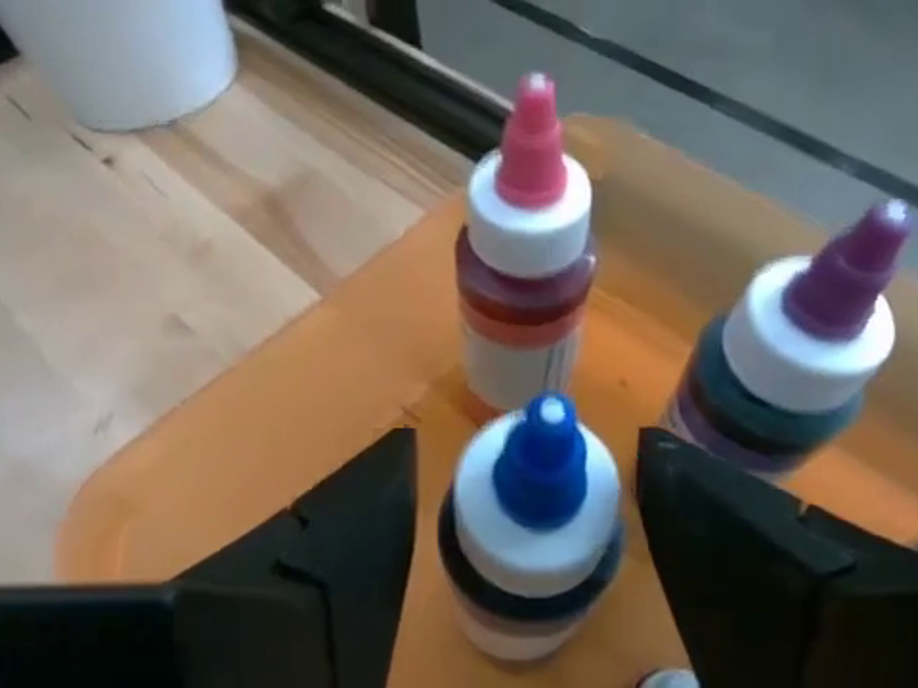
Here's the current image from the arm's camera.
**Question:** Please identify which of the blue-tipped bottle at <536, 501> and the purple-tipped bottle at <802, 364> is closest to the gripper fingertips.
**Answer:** The closer one is the blue-tipped bottle.

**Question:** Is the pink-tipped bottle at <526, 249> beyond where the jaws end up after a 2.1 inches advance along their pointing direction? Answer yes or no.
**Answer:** no

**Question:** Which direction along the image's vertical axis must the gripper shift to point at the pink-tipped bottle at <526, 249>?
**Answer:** Up, in the image.

